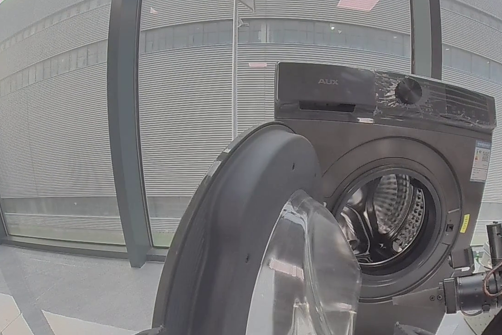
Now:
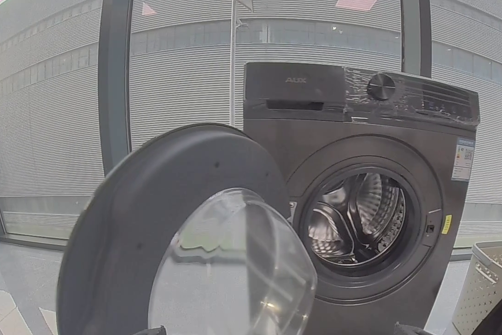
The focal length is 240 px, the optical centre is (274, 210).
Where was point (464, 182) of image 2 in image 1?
[481, 183]
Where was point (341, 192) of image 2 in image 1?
[357, 192]
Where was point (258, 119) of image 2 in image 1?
[290, 120]
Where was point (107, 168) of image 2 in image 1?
[116, 169]
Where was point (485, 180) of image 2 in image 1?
[490, 179]
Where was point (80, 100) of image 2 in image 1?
[86, 100]
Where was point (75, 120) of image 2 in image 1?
[81, 120]
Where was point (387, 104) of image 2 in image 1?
[413, 107]
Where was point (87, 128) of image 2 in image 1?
[94, 128]
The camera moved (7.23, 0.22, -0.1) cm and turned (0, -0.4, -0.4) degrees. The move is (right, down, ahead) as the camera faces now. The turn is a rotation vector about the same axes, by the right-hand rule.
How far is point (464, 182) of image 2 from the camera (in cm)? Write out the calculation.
In image 1: (481, 183)
Lens distortion: too large to triangulate
Depth by eye ≈ 52.4 cm
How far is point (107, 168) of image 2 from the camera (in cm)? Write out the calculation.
In image 1: (116, 169)
Lens distortion: too large to triangulate
Depth by eye ≈ 103.7 cm
